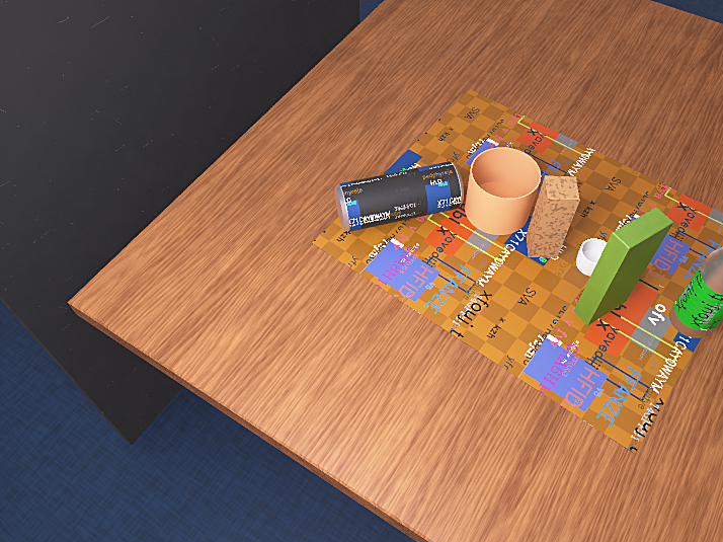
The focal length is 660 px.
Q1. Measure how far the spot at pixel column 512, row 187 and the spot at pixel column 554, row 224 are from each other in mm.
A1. 107 mm

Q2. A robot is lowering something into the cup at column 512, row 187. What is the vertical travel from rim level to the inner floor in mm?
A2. 53 mm

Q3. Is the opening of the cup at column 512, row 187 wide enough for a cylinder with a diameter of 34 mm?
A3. yes

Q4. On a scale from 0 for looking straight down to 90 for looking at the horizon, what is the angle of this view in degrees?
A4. 34°

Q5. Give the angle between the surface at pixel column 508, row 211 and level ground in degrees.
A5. 89°

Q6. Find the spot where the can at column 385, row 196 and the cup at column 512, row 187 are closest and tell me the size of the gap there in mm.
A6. 5 mm

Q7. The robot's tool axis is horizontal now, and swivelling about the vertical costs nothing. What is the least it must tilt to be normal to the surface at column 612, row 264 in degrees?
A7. 0°

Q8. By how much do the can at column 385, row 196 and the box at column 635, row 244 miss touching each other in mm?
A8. 162 mm

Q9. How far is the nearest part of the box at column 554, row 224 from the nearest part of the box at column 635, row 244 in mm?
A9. 59 mm

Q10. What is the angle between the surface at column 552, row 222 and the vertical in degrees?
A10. 0°

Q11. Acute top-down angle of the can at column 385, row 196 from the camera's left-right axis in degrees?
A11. 14°

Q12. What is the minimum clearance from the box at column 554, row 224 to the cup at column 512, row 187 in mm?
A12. 10 mm

